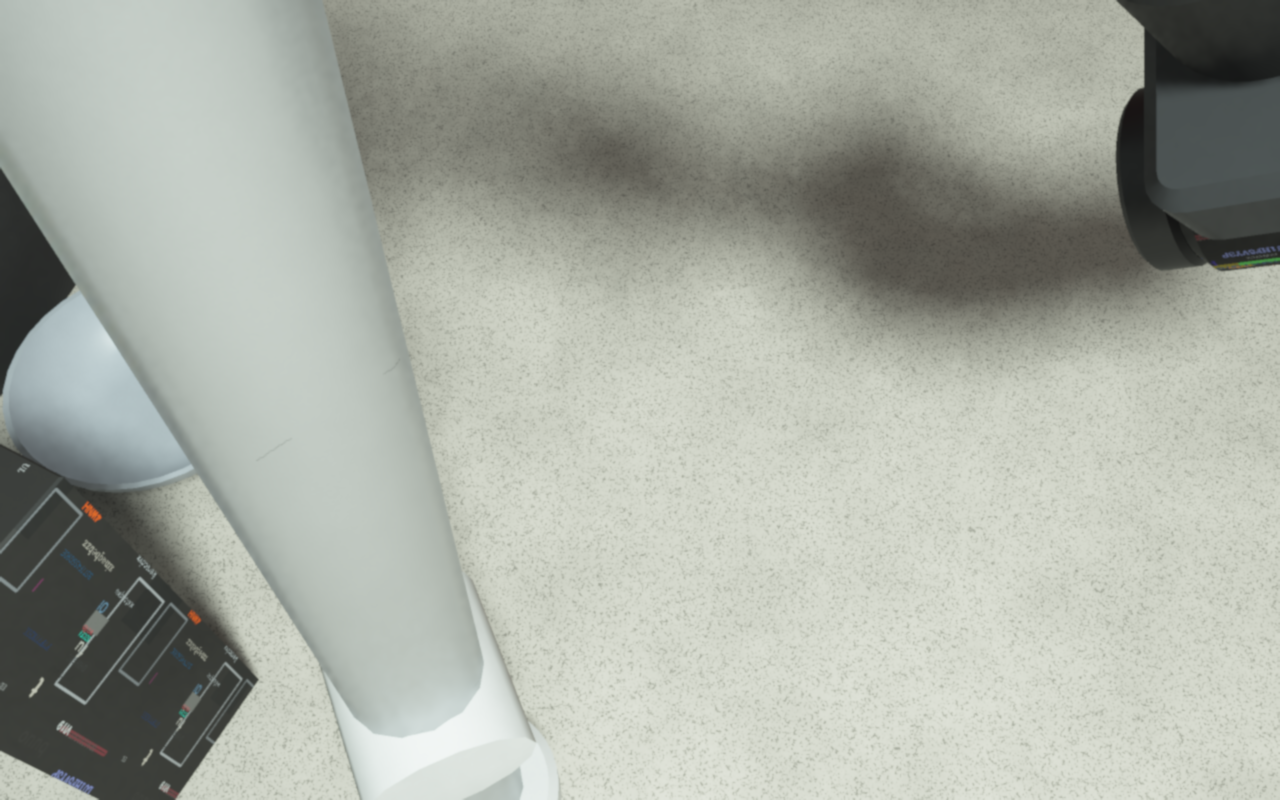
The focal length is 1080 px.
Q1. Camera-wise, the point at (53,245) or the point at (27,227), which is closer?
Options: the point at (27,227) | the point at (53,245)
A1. the point at (53,245)

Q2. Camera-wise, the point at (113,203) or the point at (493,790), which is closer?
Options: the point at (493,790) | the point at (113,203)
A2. the point at (113,203)

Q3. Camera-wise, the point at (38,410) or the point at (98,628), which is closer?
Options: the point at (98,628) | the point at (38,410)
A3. the point at (98,628)

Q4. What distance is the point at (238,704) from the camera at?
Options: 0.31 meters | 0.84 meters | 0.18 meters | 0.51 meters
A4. 0.51 meters

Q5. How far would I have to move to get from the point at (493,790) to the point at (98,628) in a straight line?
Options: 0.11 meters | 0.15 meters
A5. 0.15 meters

